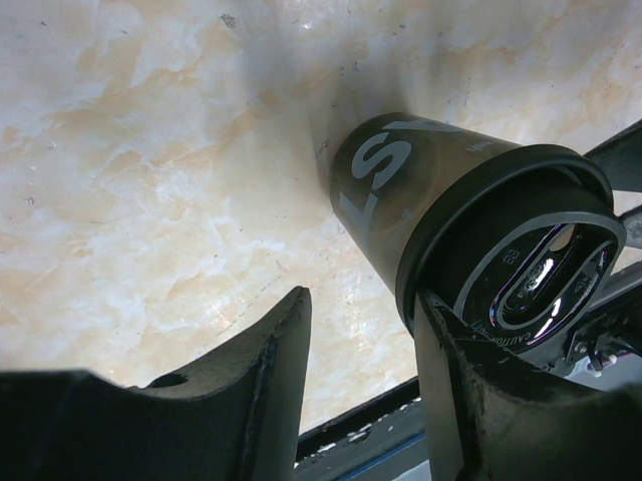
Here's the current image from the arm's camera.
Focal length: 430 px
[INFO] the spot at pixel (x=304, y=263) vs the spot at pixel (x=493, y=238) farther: the spot at pixel (x=304, y=263)
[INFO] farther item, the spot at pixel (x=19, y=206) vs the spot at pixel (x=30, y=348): the spot at pixel (x=30, y=348)
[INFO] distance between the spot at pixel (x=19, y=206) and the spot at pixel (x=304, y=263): 13.1 centimetres
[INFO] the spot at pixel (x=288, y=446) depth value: 10.5 centimetres
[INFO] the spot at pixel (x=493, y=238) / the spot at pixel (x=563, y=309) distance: 5.9 centimetres
